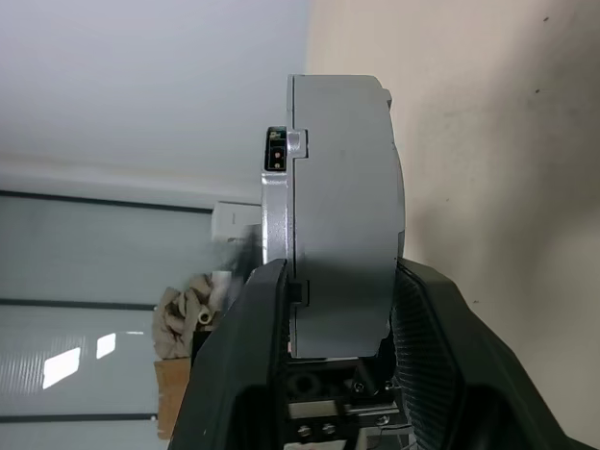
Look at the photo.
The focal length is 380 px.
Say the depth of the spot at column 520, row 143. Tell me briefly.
18.0 cm from the camera.
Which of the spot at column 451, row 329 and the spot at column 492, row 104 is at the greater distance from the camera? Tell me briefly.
It would be the spot at column 492, row 104.
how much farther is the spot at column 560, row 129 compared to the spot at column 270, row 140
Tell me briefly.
by 5.2 cm
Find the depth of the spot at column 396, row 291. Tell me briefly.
9.0 cm from the camera.
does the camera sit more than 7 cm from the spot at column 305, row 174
Yes
